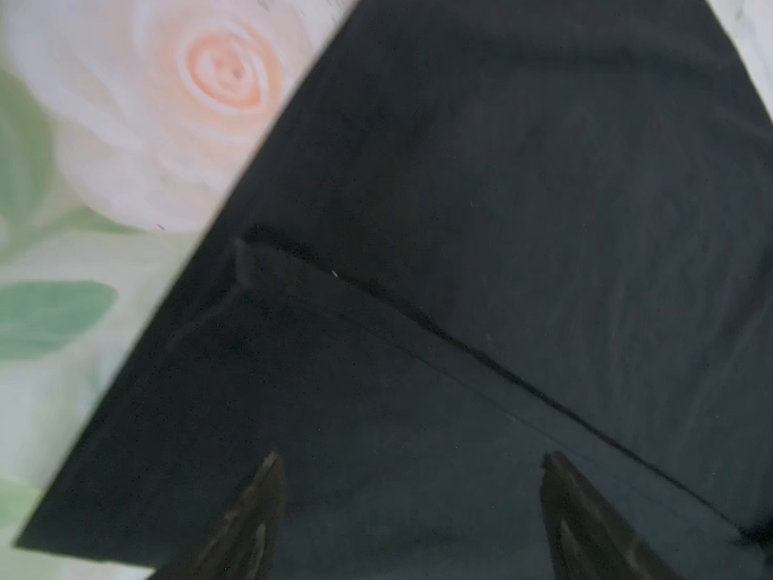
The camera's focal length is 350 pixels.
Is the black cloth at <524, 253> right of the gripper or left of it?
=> right
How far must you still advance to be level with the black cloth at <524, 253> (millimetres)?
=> 113 millimetres
